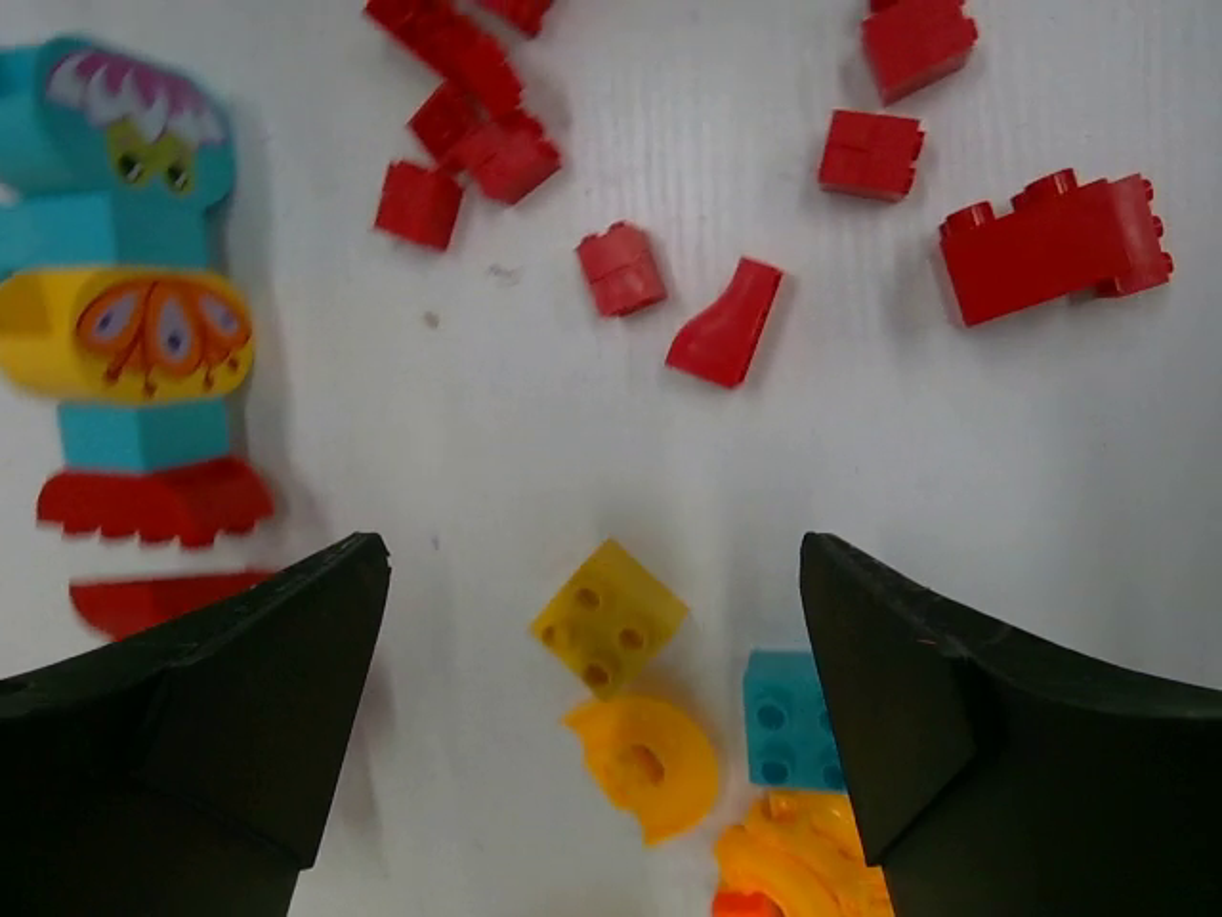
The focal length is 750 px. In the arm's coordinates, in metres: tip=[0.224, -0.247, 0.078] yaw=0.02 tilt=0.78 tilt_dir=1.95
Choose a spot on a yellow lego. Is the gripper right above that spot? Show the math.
Yellow lego: at (613, 616)
Where the gripper would land: (675, 486)
Offset right in the image ≈ -0.012 m
Offset up in the image ≈ -0.033 m
Image right, in the arm's axes = (cos(yaw), sin(yaw)) = (cos(0.02), sin(0.02)) = (1.000, 0.020)
Image up, in the arm's axes = (-sin(yaw), cos(yaw)) = (-0.020, 1.000)
Move = offset right × image right + offset up × image up = -0.012 × (1.000, 0.020) + (-0.033) × (-0.020, 1.000) = (-0.011, -0.033) m
Target = tip + move = (0.224, -0.247) + (-0.011, -0.033) = (0.213, -0.280) m
Distance to move = √((-0.011)² + (-0.033)²) = 0.035 m
Lined up (within 0.02 m)? 0.035 ≥ 0.02, so no
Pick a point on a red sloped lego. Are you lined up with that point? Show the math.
Red sloped lego: at (715, 344)
Where the gripper would land: (675, 486)
Offset right in the image ≈ 0.014 m
Offset up in the image ≈ 0.040 m
Image right, in the arm's axes = (cos(yaw), sin(yaw)) = (cos(0.02), sin(0.02)) = (1.000, 0.020)
Image up, in the arm's axes = (-sin(yaw), cos(yaw)) = (-0.020, 1.000)
Move = offset right × image right + offset up × image up = 0.014 × (1.000, 0.020) + 0.040 × (-0.020, 1.000) = (0.013, 0.040) m
Target = tip + move = (0.224, -0.247) + (0.013, 0.040) = (0.237, -0.207) m
Distance to move = √(0.013² + 0.040²) = 0.042 m
Lined up (within 0.02 m)? 0.042 ≥ 0.02, so no
